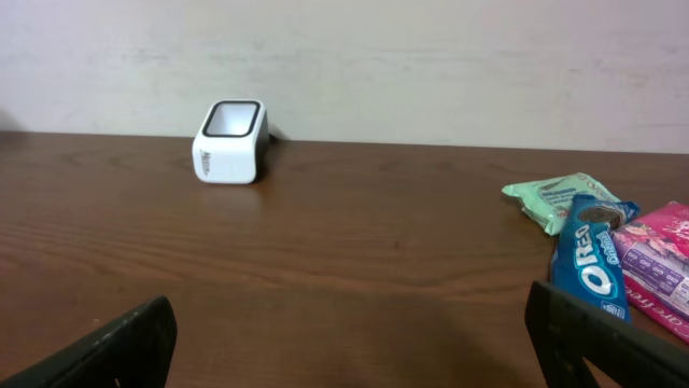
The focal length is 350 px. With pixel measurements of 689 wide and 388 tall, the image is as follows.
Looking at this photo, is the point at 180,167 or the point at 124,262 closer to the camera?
the point at 124,262

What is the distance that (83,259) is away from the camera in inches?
14.26

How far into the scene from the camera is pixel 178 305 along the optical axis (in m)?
0.309

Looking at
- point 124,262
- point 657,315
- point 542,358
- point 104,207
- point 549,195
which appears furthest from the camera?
point 104,207

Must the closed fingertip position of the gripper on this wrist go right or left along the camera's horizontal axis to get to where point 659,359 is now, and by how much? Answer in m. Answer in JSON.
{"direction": "right", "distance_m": 0.053}

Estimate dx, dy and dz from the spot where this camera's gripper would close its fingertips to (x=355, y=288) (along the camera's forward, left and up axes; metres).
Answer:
(0.230, -0.014, -0.054)

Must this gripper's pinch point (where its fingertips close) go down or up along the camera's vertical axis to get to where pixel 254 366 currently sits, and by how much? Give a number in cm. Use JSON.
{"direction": "down", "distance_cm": 9.5}

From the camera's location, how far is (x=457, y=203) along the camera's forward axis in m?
0.447

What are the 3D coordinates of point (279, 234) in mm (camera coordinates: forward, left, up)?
(395, 70, -47)

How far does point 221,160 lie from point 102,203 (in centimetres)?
16.3

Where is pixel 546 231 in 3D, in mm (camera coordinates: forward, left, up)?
(381, -225, -42)

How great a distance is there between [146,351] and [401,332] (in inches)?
9.23

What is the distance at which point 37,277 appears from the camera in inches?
13.37

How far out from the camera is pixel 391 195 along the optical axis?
464 millimetres

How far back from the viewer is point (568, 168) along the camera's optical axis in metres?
0.526

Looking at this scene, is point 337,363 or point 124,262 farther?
point 124,262

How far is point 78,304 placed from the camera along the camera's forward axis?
310 mm

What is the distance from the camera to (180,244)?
381mm

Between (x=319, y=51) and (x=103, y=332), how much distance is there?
20.76 inches

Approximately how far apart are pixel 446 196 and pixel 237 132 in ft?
0.970

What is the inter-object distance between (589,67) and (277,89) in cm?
47.6

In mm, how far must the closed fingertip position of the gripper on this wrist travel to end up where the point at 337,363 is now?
190

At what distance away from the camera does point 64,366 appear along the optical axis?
0.201ft

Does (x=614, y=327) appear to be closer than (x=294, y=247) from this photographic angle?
Yes

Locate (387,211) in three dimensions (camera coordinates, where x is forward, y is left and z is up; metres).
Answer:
(0.432, -0.056, -0.024)

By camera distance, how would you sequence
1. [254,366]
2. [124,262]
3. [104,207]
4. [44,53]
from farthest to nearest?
[44,53] → [104,207] → [124,262] → [254,366]

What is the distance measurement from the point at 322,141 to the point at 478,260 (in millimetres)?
354
